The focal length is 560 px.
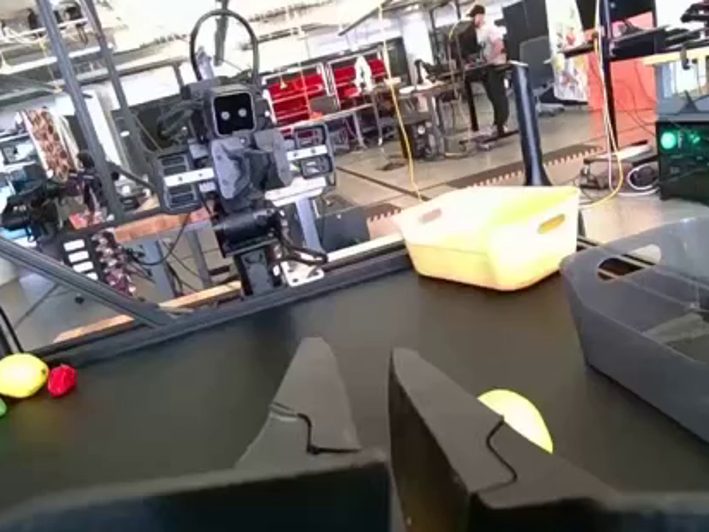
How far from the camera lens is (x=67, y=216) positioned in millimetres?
2620

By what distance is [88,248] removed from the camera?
7.813ft

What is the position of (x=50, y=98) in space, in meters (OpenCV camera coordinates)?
(-2.208, -1.211, 3.982)

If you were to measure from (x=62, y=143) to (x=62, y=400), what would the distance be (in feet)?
11.852

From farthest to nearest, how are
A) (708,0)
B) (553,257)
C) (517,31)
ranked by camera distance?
(517,31), (708,0), (553,257)

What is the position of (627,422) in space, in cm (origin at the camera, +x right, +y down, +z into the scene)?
(17.8, 10.3, 36.6)

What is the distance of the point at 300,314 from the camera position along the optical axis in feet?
2.319

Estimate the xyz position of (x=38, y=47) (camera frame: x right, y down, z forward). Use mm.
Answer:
(-2308, -1594, 4006)

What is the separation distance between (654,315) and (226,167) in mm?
409

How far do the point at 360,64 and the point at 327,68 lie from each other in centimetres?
26.8

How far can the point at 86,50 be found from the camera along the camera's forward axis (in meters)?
3.689

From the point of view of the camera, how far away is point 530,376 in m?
0.447

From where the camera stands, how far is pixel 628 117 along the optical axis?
3971mm

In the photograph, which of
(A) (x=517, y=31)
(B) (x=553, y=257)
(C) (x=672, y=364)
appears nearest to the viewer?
(C) (x=672, y=364)

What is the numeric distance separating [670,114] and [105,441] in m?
3.808

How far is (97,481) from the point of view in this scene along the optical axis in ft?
1.452

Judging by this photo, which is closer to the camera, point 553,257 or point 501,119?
point 553,257

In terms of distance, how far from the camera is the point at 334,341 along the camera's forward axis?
60.0cm

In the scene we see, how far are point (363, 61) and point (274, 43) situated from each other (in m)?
0.721

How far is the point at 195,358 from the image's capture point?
650 millimetres

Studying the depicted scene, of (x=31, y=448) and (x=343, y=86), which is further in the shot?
(x=343, y=86)

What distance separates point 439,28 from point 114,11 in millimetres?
2459

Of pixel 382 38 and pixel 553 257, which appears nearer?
pixel 553 257
